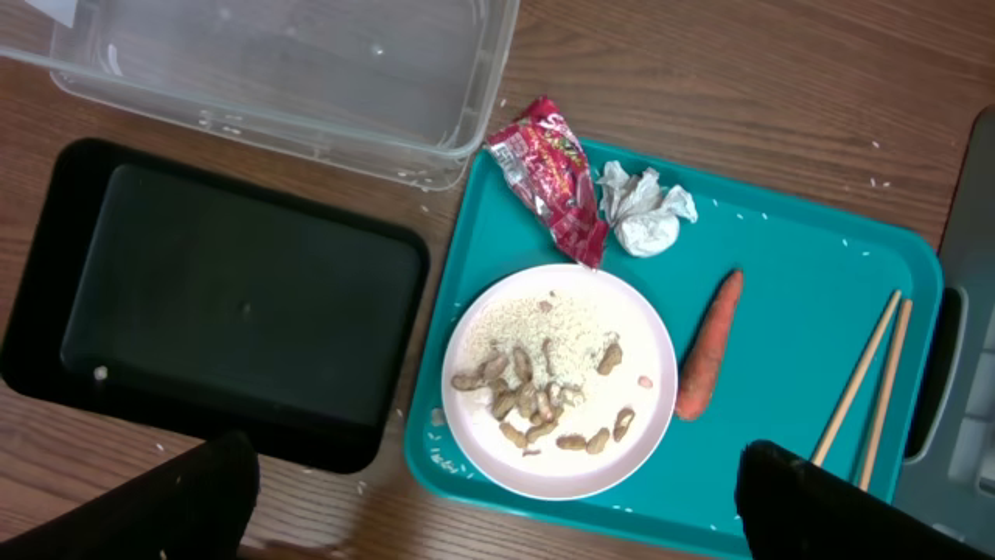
If I wanted my jaws lined up with the teal tray near [824, 259], how far would I slide sideways? Estimate: 280 mm to the right.
How much more must the gripper move forward for its fingers to be level with the red wrapper near [537, 153]? The red wrapper near [537, 153] is 318 mm ahead.
the plate near [576, 483] less than 700 mm from the end effector fingertips
Reply YES or NO. YES
How far apart are the jaw tips and the black tray near [219, 290]? Estimated at 372 mm.
I'm aiming for the carrot near [700, 375]: left or right from here? That's right.
The red wrapper near [537, 153], relative to the gripper: left side or right side? That's right.
